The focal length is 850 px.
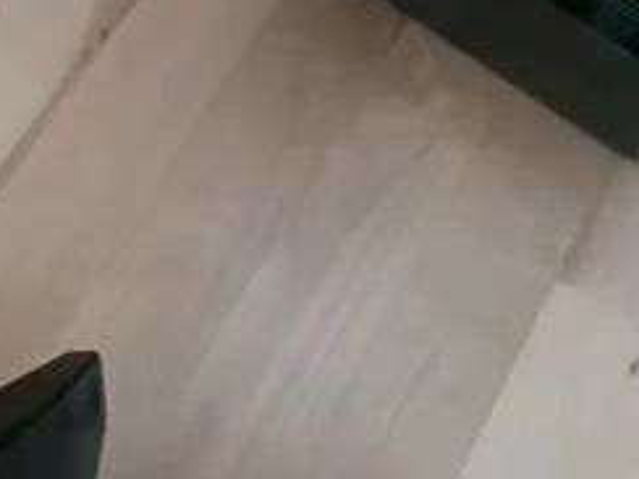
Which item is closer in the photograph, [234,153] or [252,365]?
[252,365]

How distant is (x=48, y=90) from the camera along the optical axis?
0.308m

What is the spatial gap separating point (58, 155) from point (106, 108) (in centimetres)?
2.5

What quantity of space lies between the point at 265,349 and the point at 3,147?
0.119 m

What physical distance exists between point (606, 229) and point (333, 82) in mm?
113

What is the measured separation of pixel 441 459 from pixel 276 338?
68 millimetres

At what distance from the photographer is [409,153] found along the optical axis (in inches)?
12.36

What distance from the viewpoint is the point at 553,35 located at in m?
0.281

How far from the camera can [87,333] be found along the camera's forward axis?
28.5 centimetres

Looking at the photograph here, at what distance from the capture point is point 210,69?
1.038 ft

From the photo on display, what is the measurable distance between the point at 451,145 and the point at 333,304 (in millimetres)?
75

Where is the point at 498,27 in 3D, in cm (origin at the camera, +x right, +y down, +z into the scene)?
(6.2, -7.4, 29.7)

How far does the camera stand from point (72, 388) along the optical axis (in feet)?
0.300

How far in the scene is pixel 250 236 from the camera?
0.983 ft

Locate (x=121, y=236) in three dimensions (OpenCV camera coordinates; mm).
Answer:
(-70, -1, 296)

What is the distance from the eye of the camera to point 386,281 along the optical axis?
29.9 centimetres

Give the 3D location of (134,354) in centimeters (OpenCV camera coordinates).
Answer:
(-6.3, 3.9, 28.4)

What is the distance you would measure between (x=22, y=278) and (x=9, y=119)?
0.060m

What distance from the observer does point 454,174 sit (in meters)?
0.313

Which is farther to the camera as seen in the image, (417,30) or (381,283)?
(417,30)

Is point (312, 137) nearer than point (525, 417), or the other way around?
point (525, 417)
